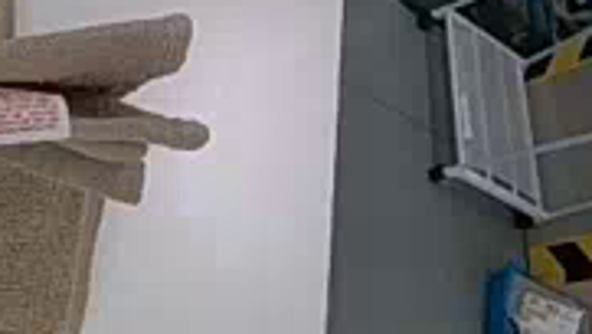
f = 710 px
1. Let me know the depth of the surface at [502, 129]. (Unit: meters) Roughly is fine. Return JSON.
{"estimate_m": 2.24}
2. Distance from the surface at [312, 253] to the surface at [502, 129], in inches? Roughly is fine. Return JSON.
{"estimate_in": 74}
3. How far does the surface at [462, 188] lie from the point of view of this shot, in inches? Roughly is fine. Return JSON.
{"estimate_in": 85}
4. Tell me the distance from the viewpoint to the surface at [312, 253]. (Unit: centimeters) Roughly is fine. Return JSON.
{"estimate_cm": 46}
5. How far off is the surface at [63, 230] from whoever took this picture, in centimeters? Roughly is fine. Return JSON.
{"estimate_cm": 32}
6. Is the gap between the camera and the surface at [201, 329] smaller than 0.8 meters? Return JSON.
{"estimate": true}
